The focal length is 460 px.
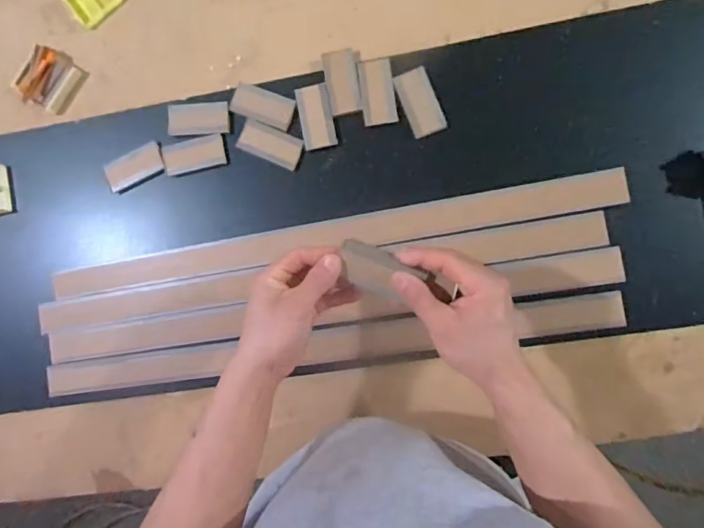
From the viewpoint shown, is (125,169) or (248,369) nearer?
(248,369)

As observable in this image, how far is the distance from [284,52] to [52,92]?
12.15 inches

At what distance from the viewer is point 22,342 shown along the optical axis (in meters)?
0.610

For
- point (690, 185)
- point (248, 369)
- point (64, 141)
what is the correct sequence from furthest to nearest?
point (64, 141) → point (690, 185) → point (248, 369)

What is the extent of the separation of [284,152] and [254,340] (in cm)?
26.7

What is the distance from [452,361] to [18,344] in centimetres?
57.3

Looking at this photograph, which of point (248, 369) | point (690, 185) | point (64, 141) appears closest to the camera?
point (248, 369)

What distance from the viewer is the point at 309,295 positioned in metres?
0.412

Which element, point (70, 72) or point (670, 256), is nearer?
point (670, 256)

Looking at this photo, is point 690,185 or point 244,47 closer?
point 690,185

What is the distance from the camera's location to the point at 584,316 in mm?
531

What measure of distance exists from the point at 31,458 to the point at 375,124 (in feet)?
2.175

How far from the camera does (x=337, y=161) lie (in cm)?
57.1

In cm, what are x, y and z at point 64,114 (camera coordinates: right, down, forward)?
(-37.7, -19.6, 59.7)

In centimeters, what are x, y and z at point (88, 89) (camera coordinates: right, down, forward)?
(-34.7, -22.9, 60.0)

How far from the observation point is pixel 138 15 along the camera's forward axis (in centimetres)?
59.9

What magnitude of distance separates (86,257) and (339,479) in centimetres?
43.6

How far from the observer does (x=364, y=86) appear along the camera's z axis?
0.564m

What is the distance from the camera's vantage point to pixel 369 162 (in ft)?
1.880

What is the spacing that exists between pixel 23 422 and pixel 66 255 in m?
0.257

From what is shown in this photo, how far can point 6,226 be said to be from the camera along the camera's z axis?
597mm

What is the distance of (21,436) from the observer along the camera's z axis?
25.60 inches

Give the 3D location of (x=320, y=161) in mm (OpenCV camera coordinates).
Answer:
(-40, -127, 573)
